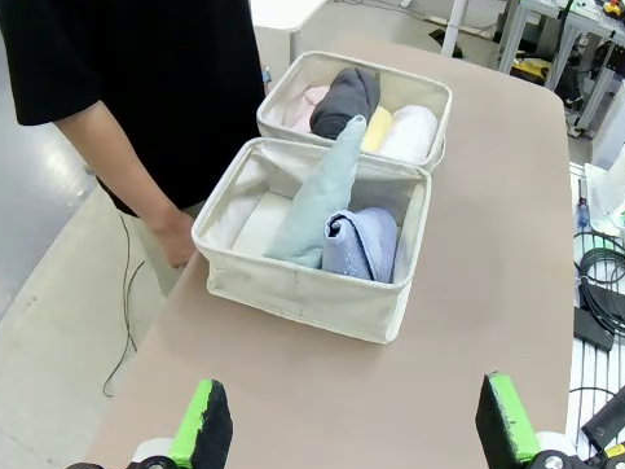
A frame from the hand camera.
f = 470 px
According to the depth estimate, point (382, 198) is seventy-one centimetres from the camera.
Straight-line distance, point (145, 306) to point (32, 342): forty-eight centimetres.
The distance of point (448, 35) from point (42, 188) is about two hundred sixteen centimetres.
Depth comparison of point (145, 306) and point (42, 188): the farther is point (42, 188).
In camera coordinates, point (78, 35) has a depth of fifty centimetres.
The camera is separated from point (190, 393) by fifty-seven centimetres.
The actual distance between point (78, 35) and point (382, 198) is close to forty-nine centimetres.
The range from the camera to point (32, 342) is one hundred fifty-one centimetres.
